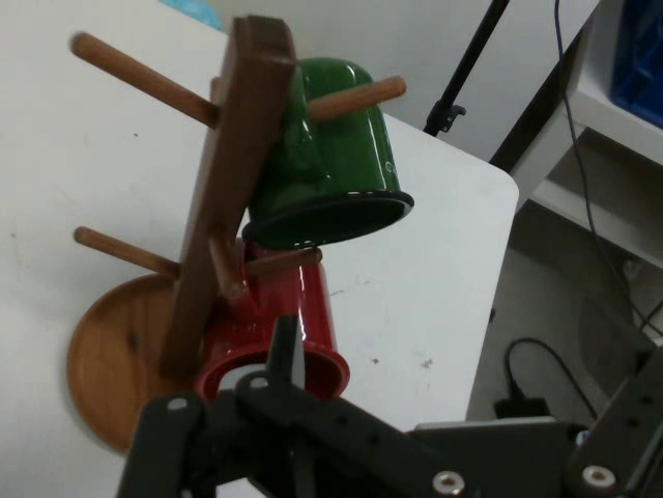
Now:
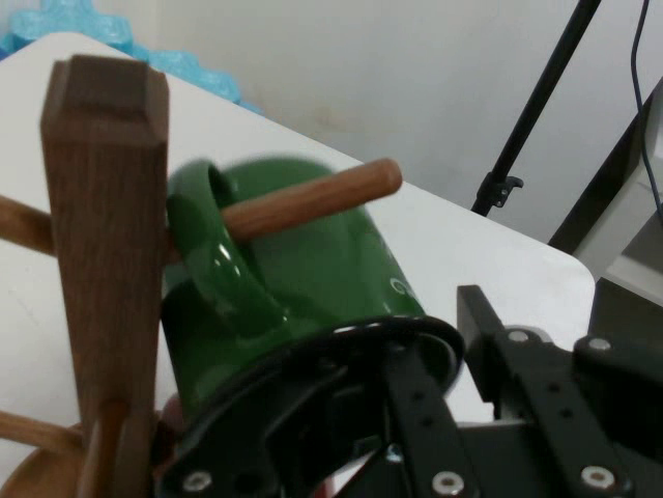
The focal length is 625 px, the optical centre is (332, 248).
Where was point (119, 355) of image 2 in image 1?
[232, 192]
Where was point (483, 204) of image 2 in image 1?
[432, 128]
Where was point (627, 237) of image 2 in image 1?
[550, 164]
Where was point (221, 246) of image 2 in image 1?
[304, 124]
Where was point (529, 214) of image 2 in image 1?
[470, 140]
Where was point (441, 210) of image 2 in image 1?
[400, 129]
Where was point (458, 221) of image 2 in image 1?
[414, 139]
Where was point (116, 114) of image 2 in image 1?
[275, 47]
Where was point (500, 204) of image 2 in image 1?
[446, 129]
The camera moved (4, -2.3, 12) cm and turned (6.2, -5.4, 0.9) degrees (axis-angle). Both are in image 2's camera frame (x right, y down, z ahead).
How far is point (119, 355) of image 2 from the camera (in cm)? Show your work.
Same point in image 1: (232, 192)
Lens distortion: small
Without the rotation = (232, 192) rotated by (-6.2, 5.4, -0.9) degrees = (292, 261)
Parallax in x = 292 − 119 = 173 px
Pixels from centre = 292 − 332 = -40 px
Depth = (focal length × move right − pixels from centre × move ahead) / parallax = (625 × 4 − (-40) × 12) / 173 = (2500 − (-480)) / 173 = 2980 / 173 = 17.2 cm
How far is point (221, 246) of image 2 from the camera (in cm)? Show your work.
Same point in image 1: (304, 124)
Lens distortion: small
Without the rotation = (304, 124) rotated by (-6.2, 5.4, -0.9) degrees = (362, 193)
Parallax in x = 362 − 221 = 141 px
Pixels from centre = 362 − 332 = 30 px
Depth = (focal length × move right − pixels from centre × move ahead) / parallax = (625 × 4 − 30 × 12) / 141 = (2500 − 360) / 141 = 2140 / 141 = 15.2 cm
